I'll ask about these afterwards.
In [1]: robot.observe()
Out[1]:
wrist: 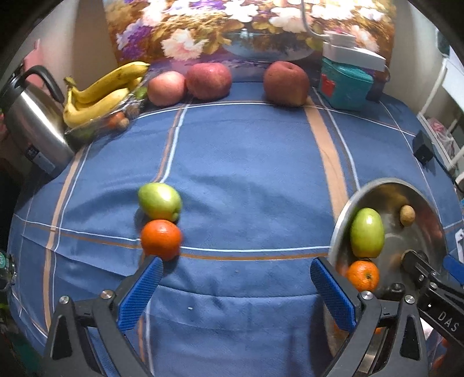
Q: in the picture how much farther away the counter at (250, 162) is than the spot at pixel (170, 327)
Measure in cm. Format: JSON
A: {"value_cm": 6.6}
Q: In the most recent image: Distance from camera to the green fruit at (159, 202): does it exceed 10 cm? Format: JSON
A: {"value": true}
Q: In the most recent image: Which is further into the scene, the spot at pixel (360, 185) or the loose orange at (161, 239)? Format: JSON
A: {"value": "spot at pixel (360, 185)"}
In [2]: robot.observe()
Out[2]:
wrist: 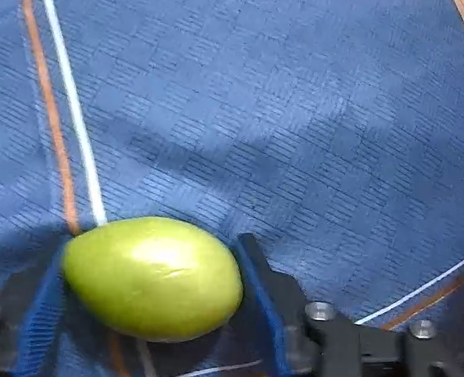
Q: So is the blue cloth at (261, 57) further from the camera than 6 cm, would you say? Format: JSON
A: {"value": true}
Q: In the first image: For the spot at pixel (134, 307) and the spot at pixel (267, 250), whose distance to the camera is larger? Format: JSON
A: {"value": "spot at pixel (267, 250)"}
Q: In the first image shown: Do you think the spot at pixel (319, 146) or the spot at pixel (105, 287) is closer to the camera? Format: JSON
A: {"value": "spot at pixel (105, 287)"}
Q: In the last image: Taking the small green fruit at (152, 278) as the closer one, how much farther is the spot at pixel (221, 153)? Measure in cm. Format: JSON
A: {"value_cm": 3.4}
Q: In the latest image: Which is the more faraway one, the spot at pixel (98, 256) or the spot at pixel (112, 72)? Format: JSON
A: {"value": "spot at pixel (112, 72)"}
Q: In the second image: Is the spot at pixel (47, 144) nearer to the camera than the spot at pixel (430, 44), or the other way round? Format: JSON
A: {"value": "spot at pixel (47, 144)"}
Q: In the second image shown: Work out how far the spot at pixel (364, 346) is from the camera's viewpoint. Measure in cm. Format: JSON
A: {"value_cm": 8.0}
